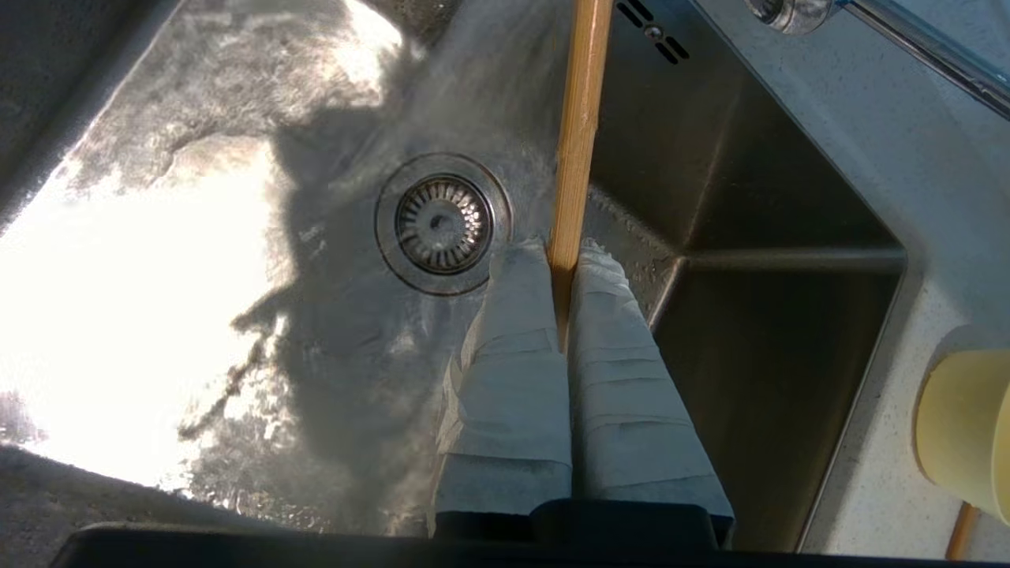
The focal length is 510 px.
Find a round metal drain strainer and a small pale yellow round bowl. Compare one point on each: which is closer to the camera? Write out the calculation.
Round metal drain strainer: at (443, 222), depth ≈ 41.9 cm
Small pale yellow round bowl: at (962, 430), depth ≈ 32.1 cm
Compare the depths: 32.1 < 41.9
Closer: small pale yellow round bowl
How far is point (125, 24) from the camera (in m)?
0.300
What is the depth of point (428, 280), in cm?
41.4
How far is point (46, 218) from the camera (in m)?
0.306
